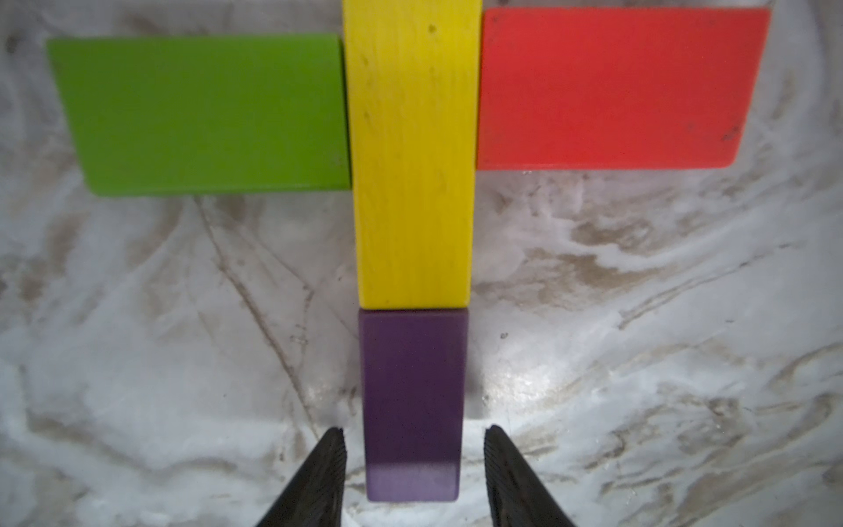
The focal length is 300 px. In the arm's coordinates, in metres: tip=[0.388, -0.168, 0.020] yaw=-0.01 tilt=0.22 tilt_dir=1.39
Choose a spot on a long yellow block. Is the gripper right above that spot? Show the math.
Long yellow block: pixel (413, 154)
Where the gripper would land: (416, 440)
Gap right in the picture: about -0.001 m
Gap up in the picture: about 0.080 m
Picture right, in the arm's axes = (cos(yaw), sin(yaw)) = (cos(-0.01), sin(-0.01)) = (1.000, -0.010)
Picture up, in the arm's axes = (-sin(yaw), cos(yaw)) = (0.010, 1.000)
Move = gap right * picture right + gap up * picture up = -0.001 * (1.000, -0.010) + 0.080 * (0.010, 1.000) = (0.000, 0.080) m
New position = tip + move = (0.388, -0.168) + (0.000, 0.080) = (0.388, -0.088) m
Distance to move = sqrt(0.000^2 + 0.080^2) = 0.080 m
Lined up (within 0.02 m)? 0.080 >= 0.02, so no
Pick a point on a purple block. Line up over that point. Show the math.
Purple block: pixel (413, 402)
Where the gripper would land: (416, 440)
Gap right in the picture: about -0.001 m
Gap up in the picture: about 0.018 m
Picture right, in the arm's axes = (cos(yaw), sin(yaw)) = (cos(-0.01), sin(-0.01)) = (1.000, -0.010)
Picture up, in the arm's axes = (-sin(yaw), cos(yaw)) = (0.010, 1.000)
Move = gap right * picture right + gap up * picture up = -0.001 * (1.000, -0.010) + 0.018 * (0.010, 1.000) = (-0.001, 0.018) m
New position = tip + move = (0.388, -0.168) + (-0.001, 0.018) = (0.387, -0.150) m
Distance to move = sqrt((-0.001)^2 + 0.018^2) = 0.018 m
Lined up already (within 0.02 m)? 0.018 < 0.02, so yes
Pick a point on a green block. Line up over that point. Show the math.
Green block: pixel (206, 113)
Where the gripper would land: (416, 440)
Gap right in the picture: about -0.046 m
Gap up in the picture: about 0.089 m
Picture right, in the arm's axes = (cos(yaw), sin(yaw)) = (cos(-0.01), sin(-0.01)) = (1.000, -0.010)
Picture up, in the arm's axes = (-sin(yaw), cos(yaw)) = (0.010, 1.000)
Move = gap right * picture right + gap up * picture up = -0.046 * (1.000, -0.010) + 0.089 * (0.010, 1.000) = (-0.045, 0.089) m
New position = tip + move = (0.388, -0.168) + (-0.045, 0.089) = (0.343, -0.079) m
Distance to move = sqrt((-0.045)^2 + 0.089^2) = 0.100 m
Lined up already (within 0.02 m)? 0.100 >= 0.02, so no
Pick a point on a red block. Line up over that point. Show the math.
Red block: pixel (611, 86)
Where the gripper would land: (416, 440)
Gap right in the picture: about 0.042 m
Gap up in the picture: about 0.092 m
Picture right, in the arm's axes = (cos(yaw), sin(yaw)) = (cos(-0.01), sin(-0.01)) = (1.000, -0.010)
Picture up, in the arm's axes = (-sin(yaw), cos(yaw)) = (0.010, 1.000)
Move = gap right * picture right + gap up * picture up = 0.042 * (1.000, -0.010) + 0.092 * (0.010, 1.000) = (0.043, 0.092) m
New position = tip + move = (0.388, -0.168) + (0.043, 0.092) = (0.431, -0.076) m
Distance to move = sqrt(0.043^2 + 0.092^2) = 0.102 m
Lined up already (within 0.02 m)? 0.102 >= 0.02, so no
